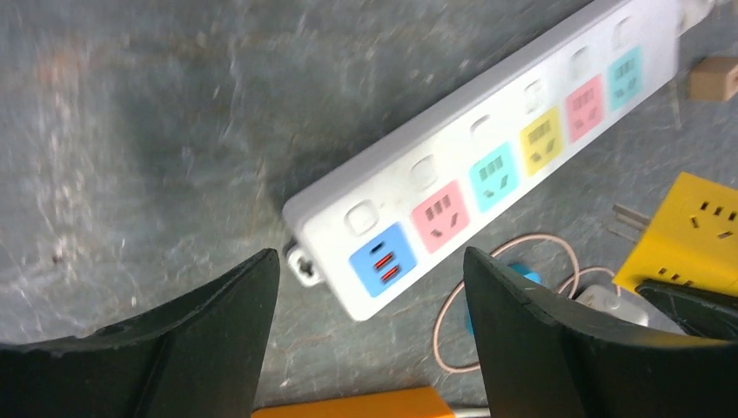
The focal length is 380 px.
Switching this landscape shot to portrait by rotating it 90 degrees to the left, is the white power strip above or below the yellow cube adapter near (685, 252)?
Below.
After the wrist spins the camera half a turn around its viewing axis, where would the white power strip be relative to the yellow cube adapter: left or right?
Right.
